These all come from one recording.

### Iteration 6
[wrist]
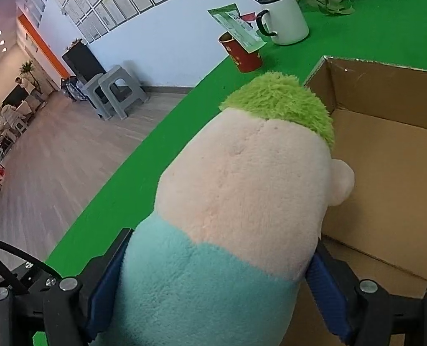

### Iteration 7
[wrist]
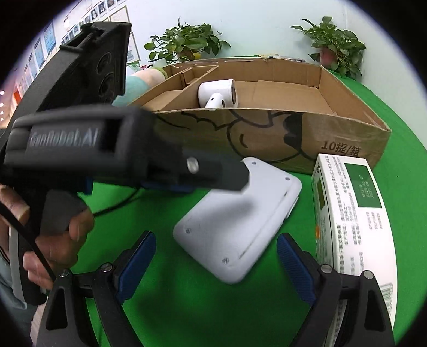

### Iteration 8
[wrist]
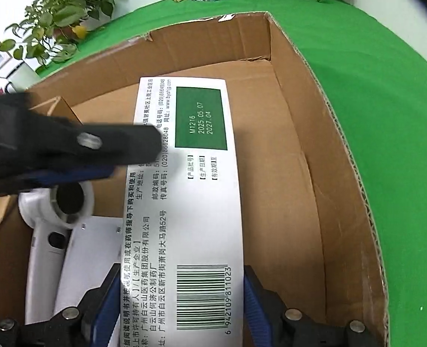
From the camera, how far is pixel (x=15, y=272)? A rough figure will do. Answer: Looks like 0.13m.
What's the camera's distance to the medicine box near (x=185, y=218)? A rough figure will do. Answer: The depth is 0.11m.
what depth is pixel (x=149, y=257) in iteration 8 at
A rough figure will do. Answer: I'd estimate 0.10m.
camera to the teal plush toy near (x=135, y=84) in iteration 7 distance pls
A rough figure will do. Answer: 0.24m or so.
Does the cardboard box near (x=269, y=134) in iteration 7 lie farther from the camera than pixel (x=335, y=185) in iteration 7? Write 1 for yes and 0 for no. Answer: 1
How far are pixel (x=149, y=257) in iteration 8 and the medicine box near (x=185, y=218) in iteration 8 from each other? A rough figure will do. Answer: 0.03m
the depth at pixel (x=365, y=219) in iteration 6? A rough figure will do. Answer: Depth: 0.20m.
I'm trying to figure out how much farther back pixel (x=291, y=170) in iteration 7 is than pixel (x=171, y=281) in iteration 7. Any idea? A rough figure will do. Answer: Roughly 0.06m farther from the camera.
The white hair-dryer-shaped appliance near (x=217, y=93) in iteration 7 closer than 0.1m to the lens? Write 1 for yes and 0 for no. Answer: 0
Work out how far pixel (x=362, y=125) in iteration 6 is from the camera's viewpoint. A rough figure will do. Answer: 0.26m from the camera.
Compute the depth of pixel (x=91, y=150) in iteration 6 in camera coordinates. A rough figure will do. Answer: Pixel (x=91, y=150) in iteration 6 sits about 2.29m away.
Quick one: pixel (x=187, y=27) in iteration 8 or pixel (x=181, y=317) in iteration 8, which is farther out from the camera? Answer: Pixel (x=187, y=27) in iteration 8 is the more distant one.
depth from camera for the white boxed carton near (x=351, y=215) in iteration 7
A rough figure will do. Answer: I'd estimate 0.09m.
